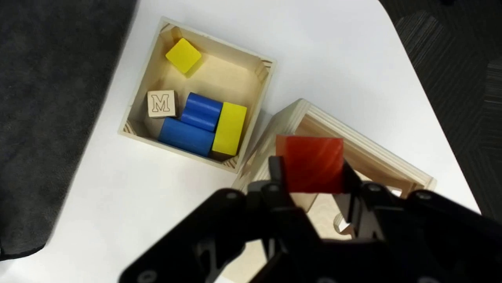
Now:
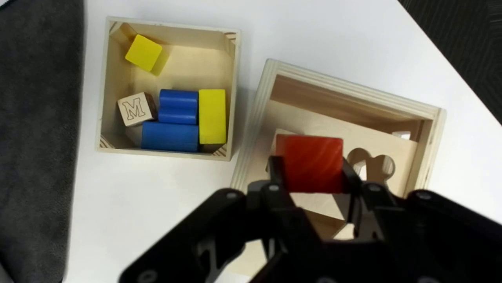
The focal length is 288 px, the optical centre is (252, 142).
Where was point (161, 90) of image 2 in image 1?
[190, 93]
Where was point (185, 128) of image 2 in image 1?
[202, 133]
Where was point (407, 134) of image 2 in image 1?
[398, 191]
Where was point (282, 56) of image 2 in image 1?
[303, 90]
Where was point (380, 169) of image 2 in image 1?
hidden
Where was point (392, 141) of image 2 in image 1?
hidden
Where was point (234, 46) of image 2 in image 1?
[267, 73]
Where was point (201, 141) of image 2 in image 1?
[213, 148]
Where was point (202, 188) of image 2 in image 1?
[200, 190]
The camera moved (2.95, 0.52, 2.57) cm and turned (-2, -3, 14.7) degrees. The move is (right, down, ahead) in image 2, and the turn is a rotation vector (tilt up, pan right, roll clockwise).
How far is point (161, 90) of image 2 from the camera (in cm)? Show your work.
Match in image 1: (190, 93)
Lens distortion: small
With the camera's turn undone = (190, 93) rotated by (2, 3, -14.7) degrees = (194, 99)
Shift in x = 194 - 161 = 33 px
Pixels from centre = 194 - 252 = -58 px
Depth = (focal length * move right - pixels from centre * move ahead) / shift = (288 * 2.95 - (-58) * 2.57) / 33 = (849.6 - (-149.06)) / 33 = 998.66 / 33 = 30.3 cm
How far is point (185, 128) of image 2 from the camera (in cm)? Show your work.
Match in image 1: (202, 133)
Lens distortion: small
With the camera's turn undone = (202, 133) rotated by (2, 3, -14.7) degrees = (215, 134)
Shift in x = 215 - 185 = 30 px
Pixels from centre = 215 - 252 = -37 px
Depth = (focal length * move right - pixels from centre * move ahead) / shift = (288 * 2.95 - (-37) * 2.57) / 30 = (849.6 - (-95.09)) / 30 = 944.69 / 30 = 31.5 cm
